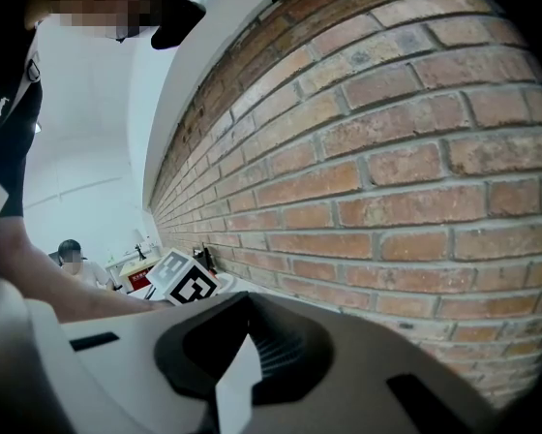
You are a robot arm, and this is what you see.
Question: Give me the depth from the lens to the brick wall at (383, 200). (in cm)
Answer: 19.3 centimetres

